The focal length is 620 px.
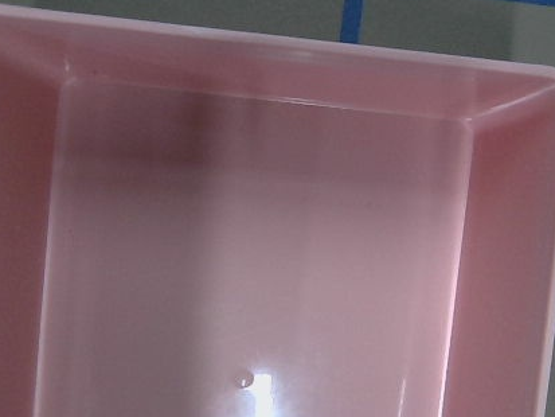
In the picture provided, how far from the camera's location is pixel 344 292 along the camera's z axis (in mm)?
336

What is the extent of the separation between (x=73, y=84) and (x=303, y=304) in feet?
0.55

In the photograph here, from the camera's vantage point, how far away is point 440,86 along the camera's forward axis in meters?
0.27

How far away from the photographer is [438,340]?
0.34 metres

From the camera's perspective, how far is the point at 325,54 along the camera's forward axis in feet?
0.79

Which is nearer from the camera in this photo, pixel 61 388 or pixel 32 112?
pixel 32 112

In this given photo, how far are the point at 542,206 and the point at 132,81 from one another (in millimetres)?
212

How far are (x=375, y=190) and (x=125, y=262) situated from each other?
0.14 m

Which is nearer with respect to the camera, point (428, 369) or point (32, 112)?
point (32, 112)

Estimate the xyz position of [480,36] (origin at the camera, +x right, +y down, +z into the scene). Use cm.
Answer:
(10.9, -9.3, 33.1)

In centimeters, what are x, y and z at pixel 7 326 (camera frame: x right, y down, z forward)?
(-13.0, 5.7, 30.7)

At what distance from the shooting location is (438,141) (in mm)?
331

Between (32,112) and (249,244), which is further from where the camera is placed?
(249,244)

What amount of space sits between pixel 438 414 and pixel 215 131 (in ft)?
0.65

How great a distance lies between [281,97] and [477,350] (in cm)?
16.4

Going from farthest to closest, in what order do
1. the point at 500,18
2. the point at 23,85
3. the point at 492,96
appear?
the point at 500,18
the point at 23,85
the point at 492,96

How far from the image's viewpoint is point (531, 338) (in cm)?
25.0

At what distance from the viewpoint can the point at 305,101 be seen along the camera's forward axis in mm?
330

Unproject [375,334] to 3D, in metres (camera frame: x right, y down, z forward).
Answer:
(0.054, 0.069, 0.337)

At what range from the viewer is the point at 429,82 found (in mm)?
263

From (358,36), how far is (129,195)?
14.9 centimetres

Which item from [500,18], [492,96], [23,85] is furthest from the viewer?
[500,18]

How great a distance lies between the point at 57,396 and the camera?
0.34 meters
